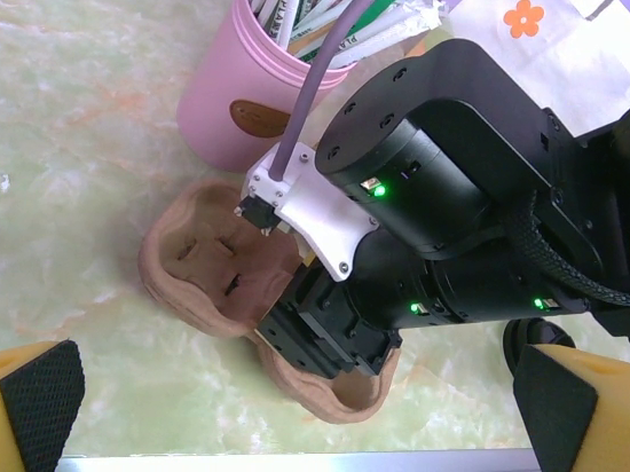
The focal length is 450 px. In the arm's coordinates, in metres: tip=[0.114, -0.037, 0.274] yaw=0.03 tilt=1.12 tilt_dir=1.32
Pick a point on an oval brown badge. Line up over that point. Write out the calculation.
Oval brown badge: at (258, 119)
Going straight down, the gripper lands at: (102, 416)
Error right in the picture ≈ 0.059 m
Error up in the picture ≈ 0.211 m
Picture right, in the arm's axes = (cos(yaw), sin(yaw)) = (cos(0.03), sin(0.03)) = (1.000, 0.030)
Picture up, in the arm's axes = (-sin(yaw), cos(yaw)) = (-0.030, 1.000)
Move = error right × picture right + error up × picture up = 0.059 × (1.000, 0.030) + 0.211 × (-0.030, 1.000) = (0.053, 0.213) m
New position = tip + move = (0.114, -0.037) + (0.053, 0.213) = (0.167, 0.176) m
Length of the move = √(0.053² + 0.213²) = 0.219 m
Lined up before the move (within 0.02 m)? 0.219 ≥ 0.02, so no
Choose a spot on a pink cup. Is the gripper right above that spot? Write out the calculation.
Pink cup: at (237, 102)
Going straight down, the gripper lands at: (102, 416)
Error right in the picture ≈ 0.040 m
Error up in the picture ≈ 0.218 m
Picture right, in the arm's axes = (cos(yaw), sin(yaw)) = (cos(0.03), sin(0.03)) = (1.000, 0.030)
Picture up, in the arm's axes = (-sin(yaw), cos(yaw)) = (-0.030, 1.000)
Move = error right × picture right + error up × picture up = 0.040 × (1.000, 0.030) + 0.218 × (-0.030, 1.000) = (0.033, 0.219) m
New position = tip + move = (0.114, -0.037) + (0.033, 0.219) = (0.147, 0.182) m
Length of the move = √(0.033² + 0.219²) = 0.221 m
Lined up (within 0.02 m)? 0.221 ≥ 0.02, so no
